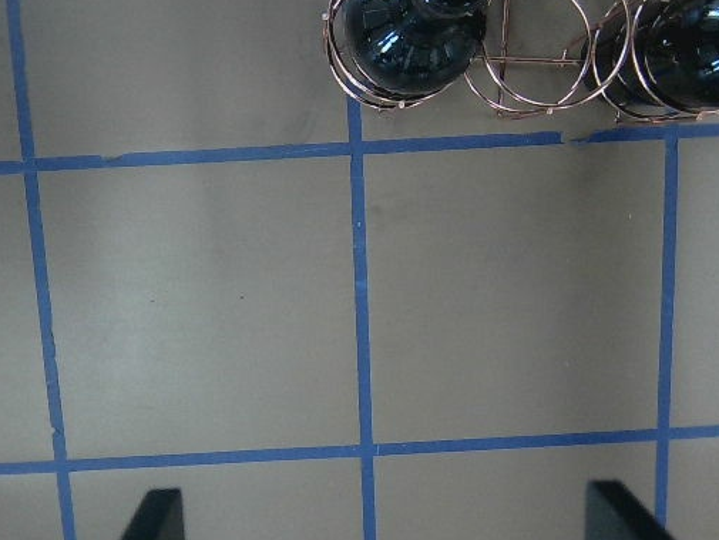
closer to camera: the spot at pixel (628, 80) or the spot at pixel (97, 436)? Tell me briefly. That would be the spot at pixel (628, 80).
Roughly how far is the spot at pixel (84, 287) from the spot at pixel (23, 251) in the actual scene? Tell me briefly. They're about 0.053 metres apart.
Let me know the depth of the spot at pixel (23, 251). Tell me briefly. The spot at pixel (23, 251) sits about 0.490 metres away.
